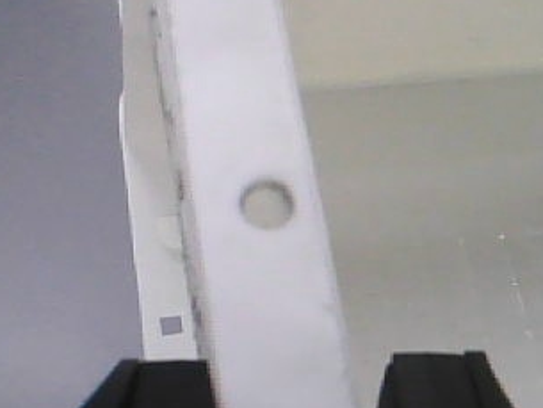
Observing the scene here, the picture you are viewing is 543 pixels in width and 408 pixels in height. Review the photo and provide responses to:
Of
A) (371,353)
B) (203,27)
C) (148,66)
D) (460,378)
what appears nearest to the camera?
(460,378)

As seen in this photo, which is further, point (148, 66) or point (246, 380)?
point (148, 66)

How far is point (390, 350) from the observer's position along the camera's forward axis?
323mm

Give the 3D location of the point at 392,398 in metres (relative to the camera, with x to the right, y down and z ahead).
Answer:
(0.014, 0.022, 0.099)

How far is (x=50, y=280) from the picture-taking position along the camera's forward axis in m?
1.208

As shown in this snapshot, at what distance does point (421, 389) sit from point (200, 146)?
0.134ft

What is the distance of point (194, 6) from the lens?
0.123 m

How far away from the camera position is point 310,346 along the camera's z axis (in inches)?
4.04

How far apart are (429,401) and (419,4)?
25.0cm

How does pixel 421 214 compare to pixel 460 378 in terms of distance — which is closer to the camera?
pixel 460 378

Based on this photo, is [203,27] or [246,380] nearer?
[246,380]

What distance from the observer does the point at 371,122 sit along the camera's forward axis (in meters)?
0.363

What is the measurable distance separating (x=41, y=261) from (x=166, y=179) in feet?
3.183

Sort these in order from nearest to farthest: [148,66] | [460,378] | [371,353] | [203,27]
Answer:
[460,378] → [203,27] → [148,66] → [371,353]

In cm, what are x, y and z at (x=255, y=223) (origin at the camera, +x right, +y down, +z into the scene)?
(-0.2, 0.2, 10.9)

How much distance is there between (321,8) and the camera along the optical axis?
0.320 meters

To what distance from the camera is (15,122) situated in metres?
1.277

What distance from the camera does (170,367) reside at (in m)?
0.105

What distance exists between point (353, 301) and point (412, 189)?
5.4 centimetres

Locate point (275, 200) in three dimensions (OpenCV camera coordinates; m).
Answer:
(0.000, 0.000, 0.111)

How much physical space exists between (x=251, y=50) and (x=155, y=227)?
16.7 centimetres

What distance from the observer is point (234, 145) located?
113 mm

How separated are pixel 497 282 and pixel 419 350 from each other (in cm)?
4.4
